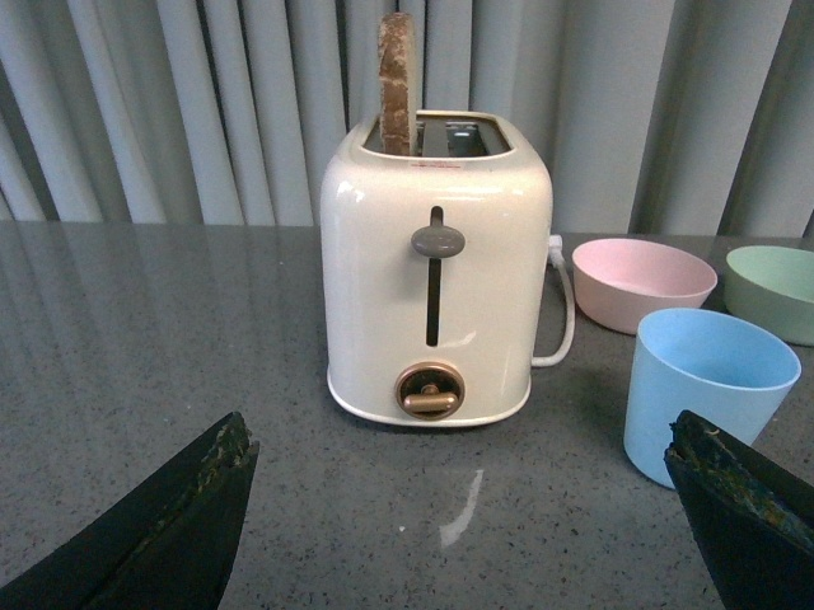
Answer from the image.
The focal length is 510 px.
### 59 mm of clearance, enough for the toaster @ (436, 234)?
No

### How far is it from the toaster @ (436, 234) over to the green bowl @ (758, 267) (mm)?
407 mm

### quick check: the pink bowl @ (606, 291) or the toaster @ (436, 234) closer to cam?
The toaster

